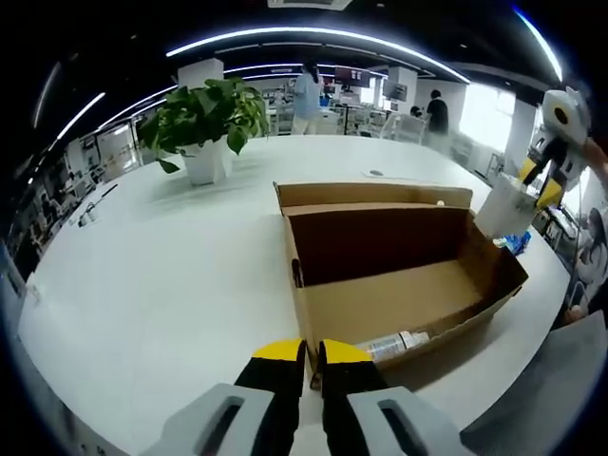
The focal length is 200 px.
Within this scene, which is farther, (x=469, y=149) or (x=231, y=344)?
(x=469, y=149)

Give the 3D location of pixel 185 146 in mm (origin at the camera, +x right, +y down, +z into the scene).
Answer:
(-307, -242, 363)

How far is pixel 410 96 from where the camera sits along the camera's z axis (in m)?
3.931

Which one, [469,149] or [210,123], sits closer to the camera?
[210,123]

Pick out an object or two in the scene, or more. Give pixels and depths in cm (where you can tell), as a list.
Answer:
- box (380, 304): 22.9 cm
- window (486, 114)
- table (171, 275): 25.0 cm

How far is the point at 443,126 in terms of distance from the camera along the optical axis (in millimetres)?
2393

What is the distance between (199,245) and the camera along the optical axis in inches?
11.87

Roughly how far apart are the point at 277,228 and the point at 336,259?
13.6 centimetres

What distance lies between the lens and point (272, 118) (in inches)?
102.26

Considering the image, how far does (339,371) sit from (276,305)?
6.66 inches

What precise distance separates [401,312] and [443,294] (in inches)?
3.10

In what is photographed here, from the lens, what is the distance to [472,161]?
10.073ft

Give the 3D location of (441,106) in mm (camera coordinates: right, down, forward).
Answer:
(2136, -2356, 2214)

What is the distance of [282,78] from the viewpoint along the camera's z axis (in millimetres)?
4358

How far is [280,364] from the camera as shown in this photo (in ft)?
0.247

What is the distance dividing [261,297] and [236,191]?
0.311m

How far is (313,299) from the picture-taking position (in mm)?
234

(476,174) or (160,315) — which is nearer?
(160,315)
